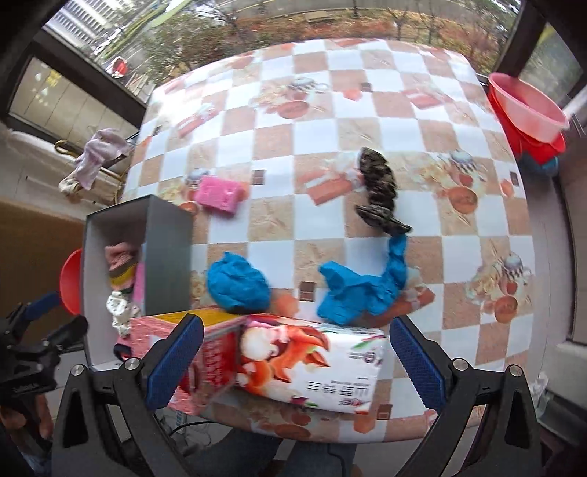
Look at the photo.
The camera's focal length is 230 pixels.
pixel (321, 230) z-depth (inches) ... 11.4
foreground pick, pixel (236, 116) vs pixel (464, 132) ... pixel (464, 132)
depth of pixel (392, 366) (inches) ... 9.8
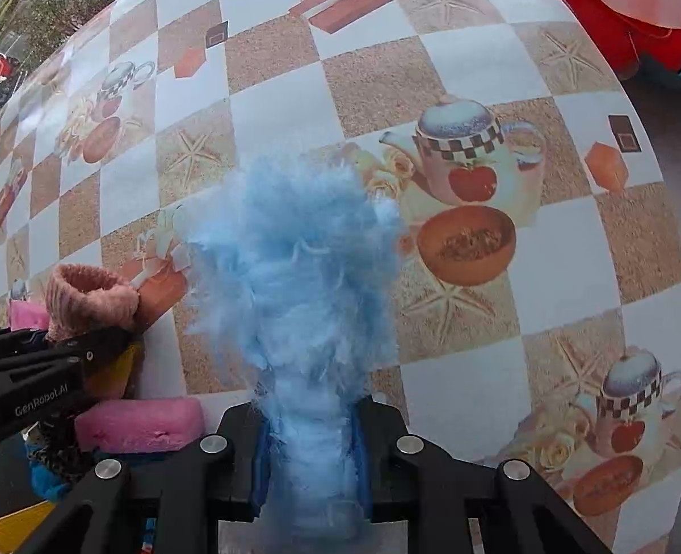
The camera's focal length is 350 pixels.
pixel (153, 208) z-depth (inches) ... 8.5
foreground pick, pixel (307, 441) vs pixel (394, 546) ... pixel (307, 441)
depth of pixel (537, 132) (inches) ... 6.5
